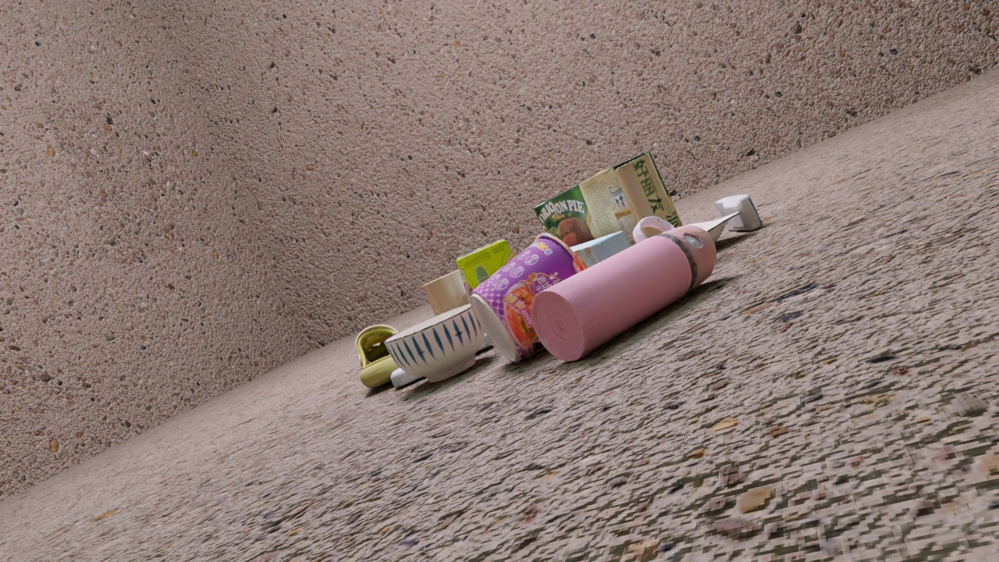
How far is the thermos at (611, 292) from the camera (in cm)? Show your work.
Edge pixels: (539, 338), (710, 236)
Physical span across the line of sight ~ 18.3 cm
Span in the image = sqrt((710 - 539)**2 + (338 - 236)**2) = 199 px
Focal length ~ 720 px
Depth = focal length * physical span / span in the image = 720 * 18.3 / 199 = 66.2 cm
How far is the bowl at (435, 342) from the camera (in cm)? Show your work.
Edge pixels: (395, 363), (480, 323)
Physical span across the line of sight ~ 10.8 cm
Span in the image = sqrt((480 - 395)**2 + (363 - 323)**2) = 94 px
Depth = focal length * physical span / span in the image = 720 * 10.8 / 94 = 82.7 cm
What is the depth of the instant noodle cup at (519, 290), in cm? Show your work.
Edge pixels: (487, 335), (579, 260)
Physical span across the line of sight ~ 11.9 cm
Span in the image = sqrt((579 - 487)**2 + (335 - 260)**2) = 119 px
Depth = focal length * physical span / span in the image = 720 * 11.9 / 119 = 72.0 cm
